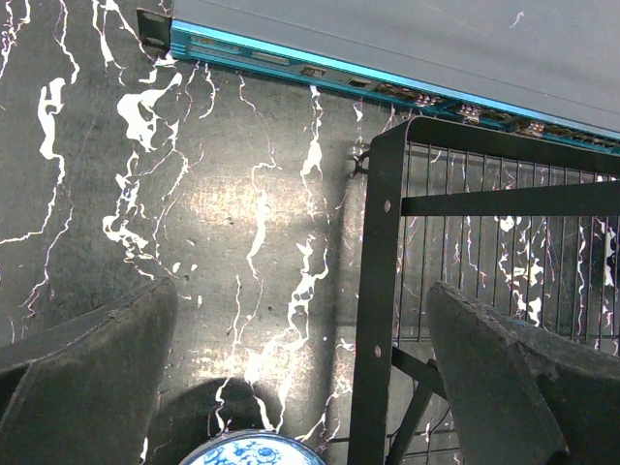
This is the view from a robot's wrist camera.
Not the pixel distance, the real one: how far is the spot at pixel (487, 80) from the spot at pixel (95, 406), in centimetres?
33.0 centimetres

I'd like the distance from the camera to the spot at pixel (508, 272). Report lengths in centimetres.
37.6 centimetres

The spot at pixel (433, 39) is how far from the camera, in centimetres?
30.5 centimetres

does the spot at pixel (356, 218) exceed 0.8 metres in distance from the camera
no

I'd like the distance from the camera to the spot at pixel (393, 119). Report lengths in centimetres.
34.3 centimetres

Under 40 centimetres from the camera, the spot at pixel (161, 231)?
yes

